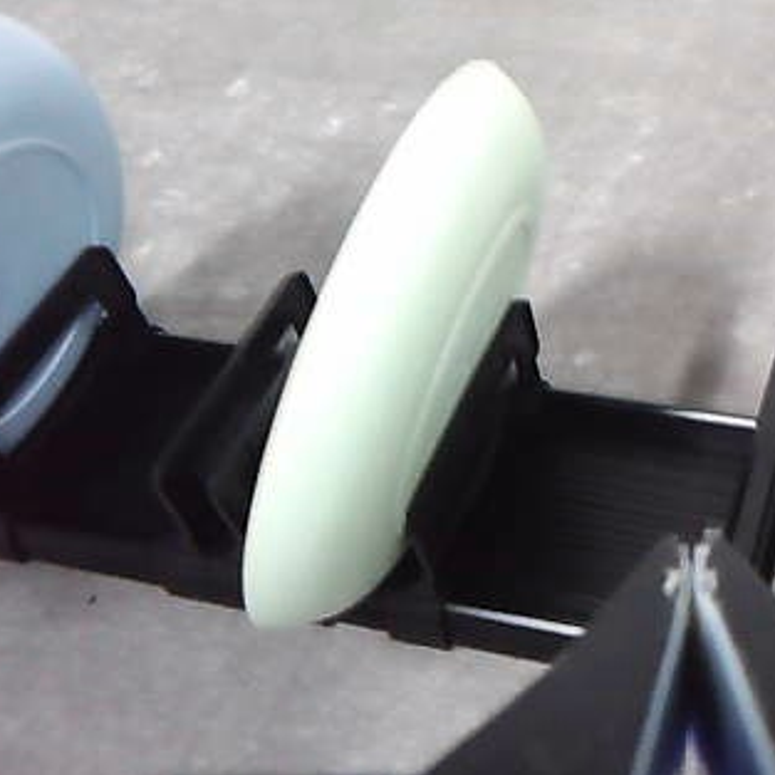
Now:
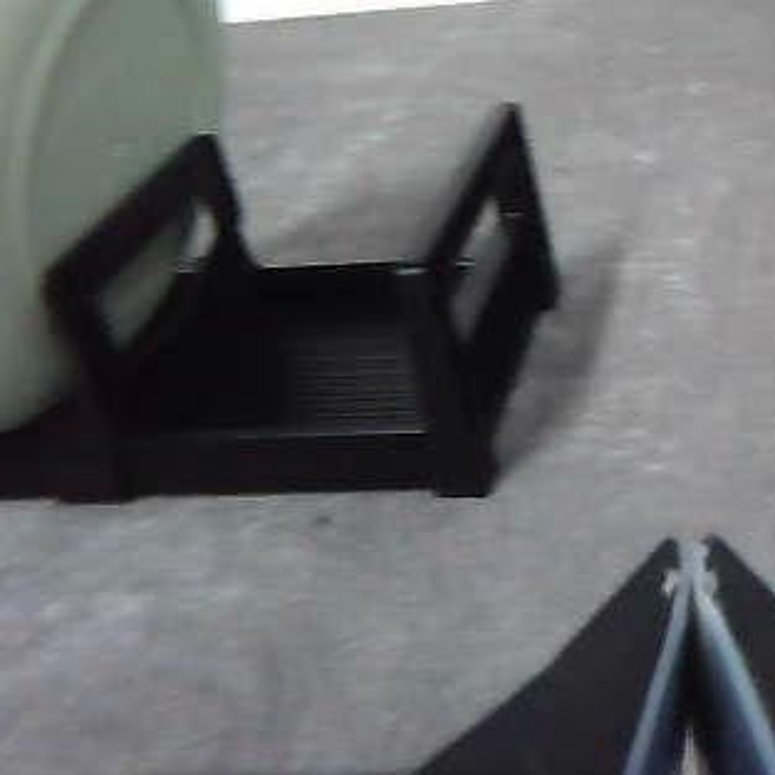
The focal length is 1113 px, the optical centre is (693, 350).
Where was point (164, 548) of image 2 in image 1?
[487, 711]
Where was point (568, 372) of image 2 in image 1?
out of view
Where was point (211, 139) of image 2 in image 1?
[523, 304]
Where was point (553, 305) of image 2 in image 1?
out of view
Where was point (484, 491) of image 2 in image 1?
hidden
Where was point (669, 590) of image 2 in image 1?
on the gripper
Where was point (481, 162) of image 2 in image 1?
out of view
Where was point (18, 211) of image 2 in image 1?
[399, 494]
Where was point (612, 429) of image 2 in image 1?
out of view
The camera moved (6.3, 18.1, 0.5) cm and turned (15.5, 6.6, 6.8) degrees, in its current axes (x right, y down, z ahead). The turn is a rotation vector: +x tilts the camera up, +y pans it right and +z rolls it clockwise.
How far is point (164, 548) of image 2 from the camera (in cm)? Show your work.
Same point in image 1: (487, 711)
Lens distortion: small
With the camera's turn undone = (487, 711) rotated by (-15.5, -6.6, -6.8) degrees = (382, 1139)
Shift in y = 1139 - 548 = 591 px
Pixels from centre = 1139 - 350 = 789 px
Depth = (focal length * move down - pixels from centre * move ahead) / shift = (1113 * 18.1 - 789 * 0.5) / 591 = (20145.3 - 394.5) / 591 = 19750.8 / 591 = 33.4 cm
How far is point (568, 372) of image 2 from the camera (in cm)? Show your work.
Same point in image 1: out of view, so can't triangulate
Depth by eye: about 38.7 cm
